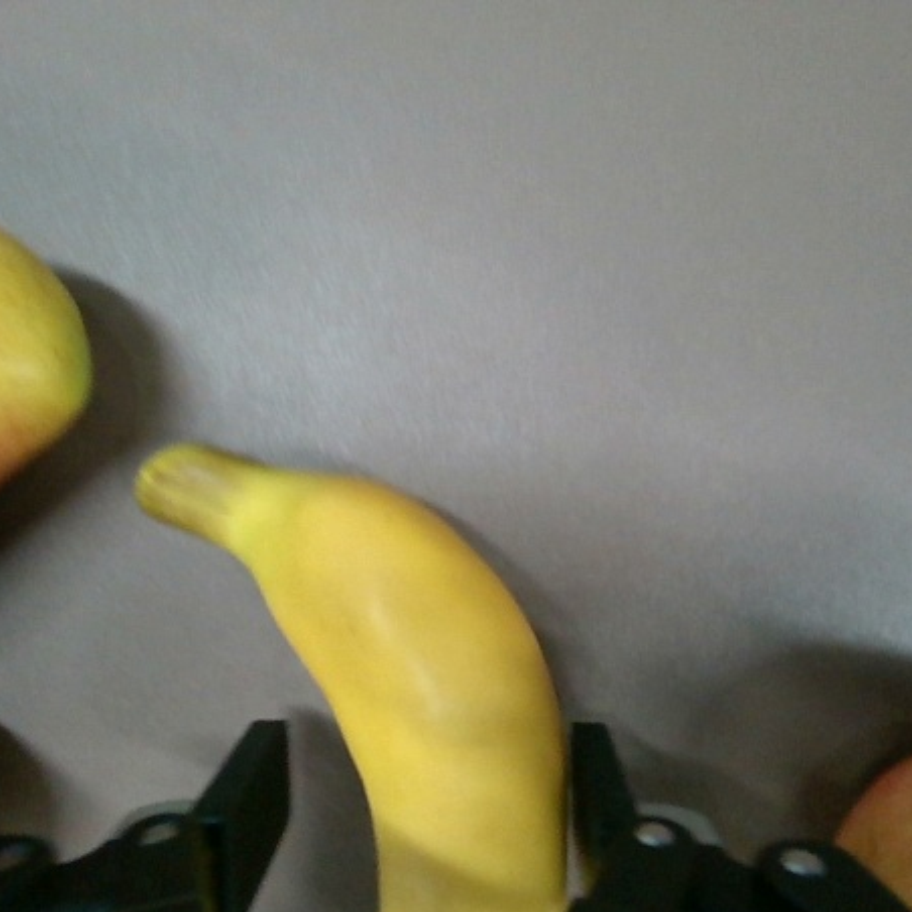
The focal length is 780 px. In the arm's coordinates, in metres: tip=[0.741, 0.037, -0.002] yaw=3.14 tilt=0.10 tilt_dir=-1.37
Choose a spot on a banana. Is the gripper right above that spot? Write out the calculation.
Banana: at (414, 640)
Where the gripper would land: (427, 788)
Error right in the picture: about 0.002 m
Error up in the picture: about 0.037 m
Picture right, in the arm's axes = (cos(yaw), sin(yaw)) = (cos(3.14), sin(3.14)) = (-1.000, 0.002)
Picture up, in the arm's axes = (-sin(yaw), cos(yaw)) = (-0.002, -1.000)
Move = error right * picture right + error up * picture up = 0.002 * (-1.000, 0.002) + 0.037 * (-0.002, -1.000) = (-0.002, -0.037) m
Target = tip + move = (0.741, 0.037) + (-0.002, -0.037) = (0.739, 0.000) m
Length of the move = sqrt((-0.002)^2 + (-0.037)^2) = 0.037 m
Lined up (within 0.02 m)? 0.037 >= 0.02, so no
